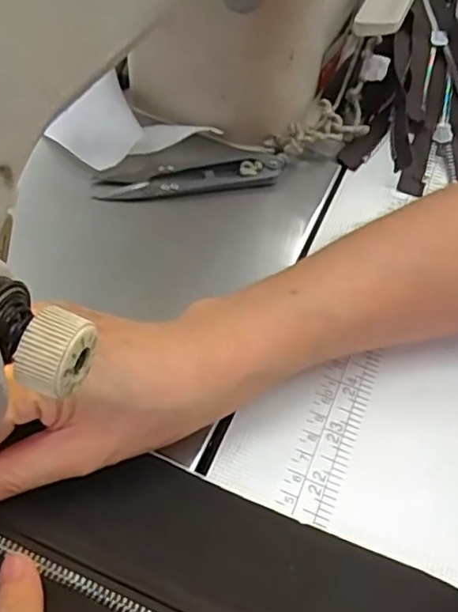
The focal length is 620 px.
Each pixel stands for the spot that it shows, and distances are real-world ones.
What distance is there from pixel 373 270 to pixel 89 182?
166 mm

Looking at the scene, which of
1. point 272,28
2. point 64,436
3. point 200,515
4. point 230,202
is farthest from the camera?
point 230,202

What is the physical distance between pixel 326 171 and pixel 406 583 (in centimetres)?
23.2

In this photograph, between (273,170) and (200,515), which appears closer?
(200,515)

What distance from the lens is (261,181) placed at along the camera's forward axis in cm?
35.3

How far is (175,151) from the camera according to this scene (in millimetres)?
356

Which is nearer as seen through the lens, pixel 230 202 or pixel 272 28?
pixel 272 28

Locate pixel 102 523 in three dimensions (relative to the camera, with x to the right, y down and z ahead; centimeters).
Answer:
(-5.0, 8.6, 24.1)

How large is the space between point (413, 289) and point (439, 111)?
17.5 centimetres

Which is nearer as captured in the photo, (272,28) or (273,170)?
(272,28)

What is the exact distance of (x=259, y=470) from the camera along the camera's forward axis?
26.0 cm

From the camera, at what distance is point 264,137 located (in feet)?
1.21

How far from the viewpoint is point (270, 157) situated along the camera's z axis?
1.167 ft

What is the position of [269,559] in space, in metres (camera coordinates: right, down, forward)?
(0.016, 0.097, 0.235)

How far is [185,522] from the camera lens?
244 mm

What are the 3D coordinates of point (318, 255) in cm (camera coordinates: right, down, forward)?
(4.0, -2.3, 28.1)

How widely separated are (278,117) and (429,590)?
253 mm

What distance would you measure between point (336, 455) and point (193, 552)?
0.07 m

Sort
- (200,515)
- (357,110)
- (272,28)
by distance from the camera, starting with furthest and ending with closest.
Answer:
(357,110)
(272,28)
(200,515)

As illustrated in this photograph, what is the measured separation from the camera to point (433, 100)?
1.293 ft

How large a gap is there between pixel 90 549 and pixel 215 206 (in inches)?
7.62

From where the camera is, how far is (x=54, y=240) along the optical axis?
0.32 metres

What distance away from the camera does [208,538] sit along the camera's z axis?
24.0 cm
